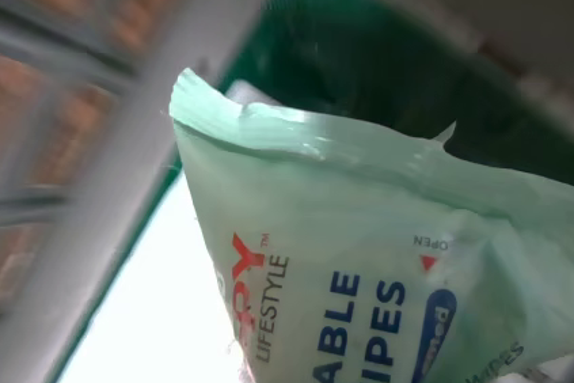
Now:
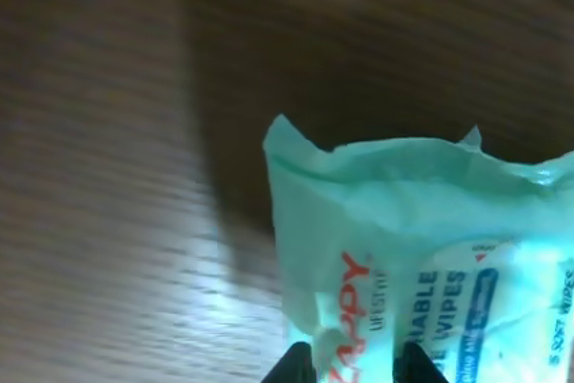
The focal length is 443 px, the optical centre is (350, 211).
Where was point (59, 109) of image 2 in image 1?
out of view
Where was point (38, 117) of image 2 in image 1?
out of view
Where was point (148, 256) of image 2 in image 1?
out of view
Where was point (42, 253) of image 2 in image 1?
out of view
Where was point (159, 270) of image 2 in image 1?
out of view
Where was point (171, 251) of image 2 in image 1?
out of view
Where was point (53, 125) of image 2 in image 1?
out of view
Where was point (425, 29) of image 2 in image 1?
out of view
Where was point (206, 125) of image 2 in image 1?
out of view
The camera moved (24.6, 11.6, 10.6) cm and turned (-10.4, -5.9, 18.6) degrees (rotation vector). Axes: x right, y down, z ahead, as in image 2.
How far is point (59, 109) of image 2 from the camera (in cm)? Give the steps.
Match in image 1: out of view, so can't triangulate
Depth ≈ 9.9 cm
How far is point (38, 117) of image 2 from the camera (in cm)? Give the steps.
Match in image 1: out of view, so can't triangulate
Depth ≈ 10.0 cm
